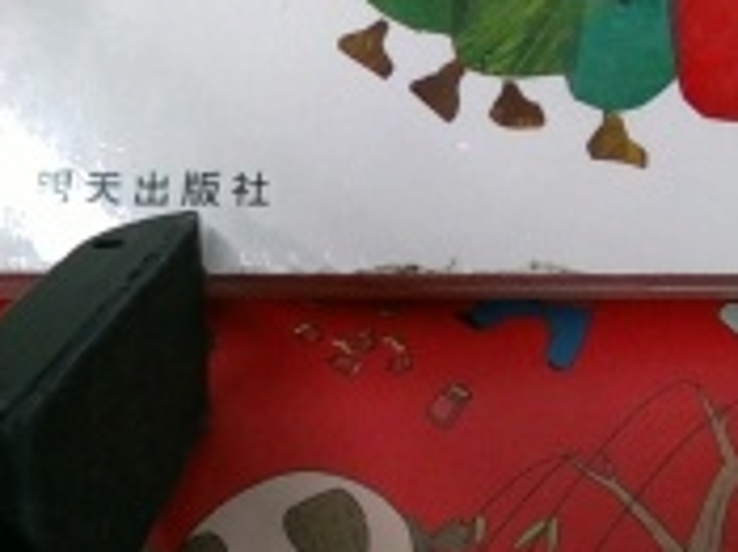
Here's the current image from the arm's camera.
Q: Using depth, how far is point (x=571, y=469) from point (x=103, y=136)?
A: about 59 mm
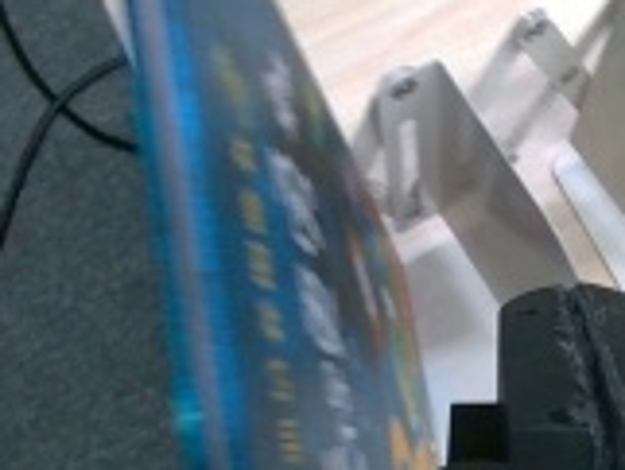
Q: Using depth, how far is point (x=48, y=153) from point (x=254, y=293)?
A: about 1129 mm
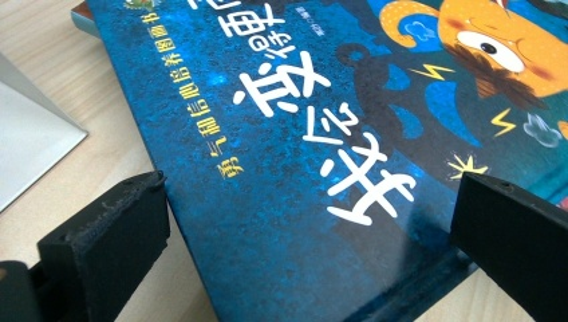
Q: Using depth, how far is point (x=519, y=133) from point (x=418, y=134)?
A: about 46 mm
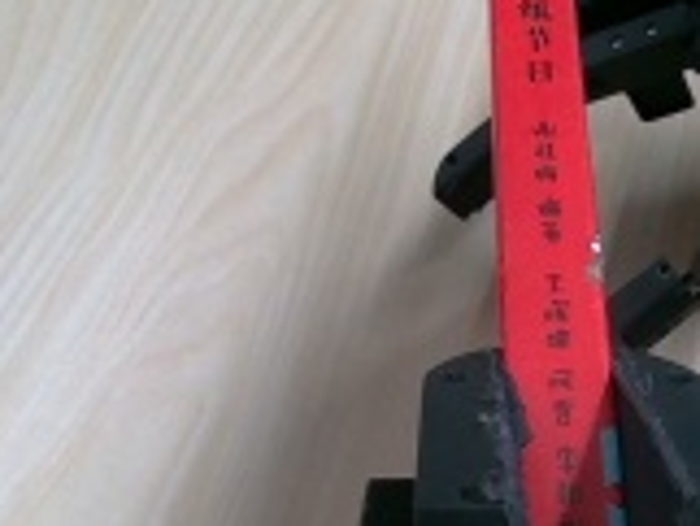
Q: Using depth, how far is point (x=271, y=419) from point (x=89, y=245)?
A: about 88 mm
